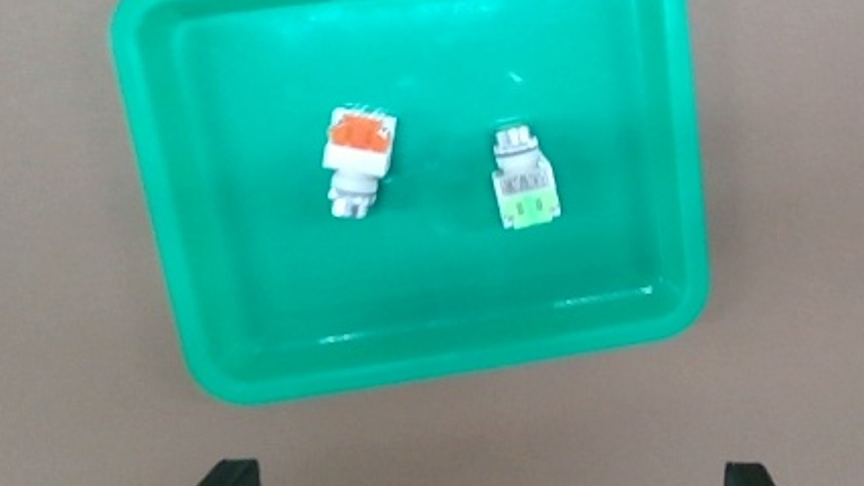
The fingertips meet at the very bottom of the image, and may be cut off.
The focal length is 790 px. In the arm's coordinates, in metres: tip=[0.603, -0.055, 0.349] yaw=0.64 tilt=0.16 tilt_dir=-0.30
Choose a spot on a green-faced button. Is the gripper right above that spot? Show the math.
Green-faced button: at (521, 177)
Spot straight below the gripper: (475, 163)
Offset right in the picture ≈ 0.027 m
Offset up in the picture ≈ -0.004 m
Picture right, in the arm's axes = (cos(yaw), sin(yaw)) = (cos(0.64), sin(0.64)) = (0.802, 0.597)
Picture up, in the arm's axes = (-sin(yaw), cos(yaw)) = (-0.597, 0.802)
Move = offset right × picture right + offset up × picture up = 0.027 × (0.802, 0.597) + (-0.004) × (-0.597, 0.802) = (0.024, 0.013) m
Target = tip + move = (0.603, -0.055) + (0.024, 0.013) = (0.627, -0.042) m
Distance to move = √(0.024² + 0.013²) = 0.027 m
Lined up (within 0.02 m)? 0.027 ≥ 0.02, so no
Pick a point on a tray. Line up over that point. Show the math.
Tray: at (233, 256)
Spot straight below the gripper: (475, 163)
Offset right in the picture ≈ -0.156 m
Offset up in the picture ≈ -0.052 m
Picture right, in the arm's axes = (cos(yaw), sin(yaw)) = (cos(0.64), sin(0.64)) = (0.802, 0.597)
Picture up, in the arm's axes = (-sin(yaw), cos(yaw)) = (-0.597, 0.802)
Move = offset right × picture right + offset up × picture up = -0.156 × (0.802, 0.597) + (-0.052) × (-0.597, 0.802) = (-0.094, -0.135) m
Target = tip + move = (0.603, -0.055) + (-0.094, -0.135) = (0.509, -0.190) m
Distance to move = √((-0.094)² + (-0.135)²) = 0.165 m
Lined up to begin with (within 0.02 m)? 0.165 ≥ 0.02, so no
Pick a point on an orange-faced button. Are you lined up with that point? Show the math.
Orange-faced button: at (361, 154)
Spot straight below the gripper: (475, 163)
Offset right in the picture ≈ -0.068 m
Offset up in the picture ≈ 0.014 m
Picture right, in the arm's axes = (cos(yaw), sin(yaw)) = (cos(0.64), sin(0.64)) = (0.802, 0.597)
Picture up, in the arm's axes = (-sin(yaw), cos(yaw)) = (-0.597, 0.802)
Move = offset right × picture right + offset up × picture up = -0.068 × (0.802, 0.597) + 0.014 × (-0.597, 0.802) = (-0.063, -0.029) m
Target = tip + move = (0.603, -0.055) + (-0.063, -0.029) = (0.540, -0.084) m
Distance to move = √((-0.063)² + (-0.029)²) = 0.069 m
Lined up (within 0.02 m)? 0.069 ≥ 0.02, so no
